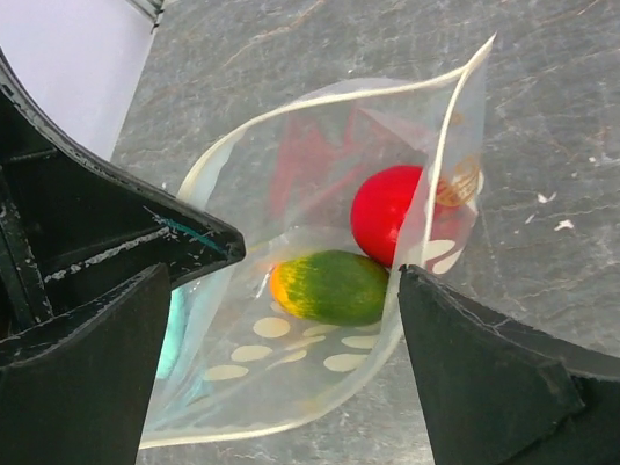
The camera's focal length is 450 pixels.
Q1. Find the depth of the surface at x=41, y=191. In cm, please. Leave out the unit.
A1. 14.0

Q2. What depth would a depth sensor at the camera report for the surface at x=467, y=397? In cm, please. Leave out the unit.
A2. 9.5

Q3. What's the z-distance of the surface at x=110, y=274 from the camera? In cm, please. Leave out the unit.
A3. 15.6

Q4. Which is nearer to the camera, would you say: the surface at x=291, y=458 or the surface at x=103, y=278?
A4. surface at x=103, y=278

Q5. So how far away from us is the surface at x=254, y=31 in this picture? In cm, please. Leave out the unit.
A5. 57.9

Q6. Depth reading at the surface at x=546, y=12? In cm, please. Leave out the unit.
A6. 37.9

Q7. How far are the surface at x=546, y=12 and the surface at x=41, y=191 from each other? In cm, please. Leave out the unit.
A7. 40.9

